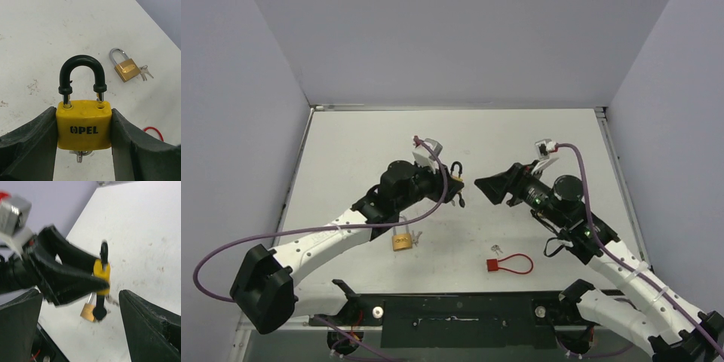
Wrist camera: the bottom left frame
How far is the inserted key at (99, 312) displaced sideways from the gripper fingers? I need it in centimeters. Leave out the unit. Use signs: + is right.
+2.9
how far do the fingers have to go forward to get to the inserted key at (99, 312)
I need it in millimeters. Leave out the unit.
32
